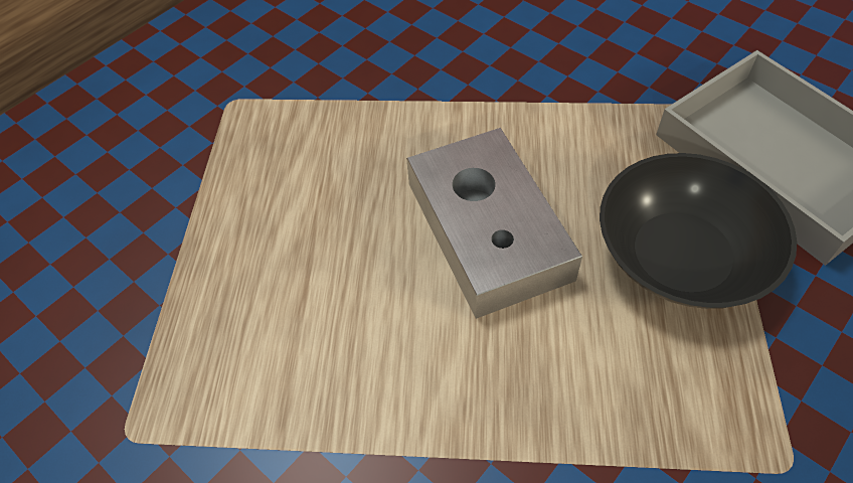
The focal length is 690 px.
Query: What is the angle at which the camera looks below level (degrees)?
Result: 55
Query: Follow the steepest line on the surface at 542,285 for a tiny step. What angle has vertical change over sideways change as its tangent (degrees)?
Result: 90
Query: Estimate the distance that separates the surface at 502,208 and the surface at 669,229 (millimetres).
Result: 111
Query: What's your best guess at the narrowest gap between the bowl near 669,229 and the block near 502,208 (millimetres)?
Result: 15
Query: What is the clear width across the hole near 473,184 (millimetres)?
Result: 28
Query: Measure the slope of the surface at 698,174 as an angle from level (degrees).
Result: 58
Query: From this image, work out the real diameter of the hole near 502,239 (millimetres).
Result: 14
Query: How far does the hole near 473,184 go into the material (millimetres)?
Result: 23
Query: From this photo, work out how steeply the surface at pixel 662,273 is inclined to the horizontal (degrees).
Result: 0
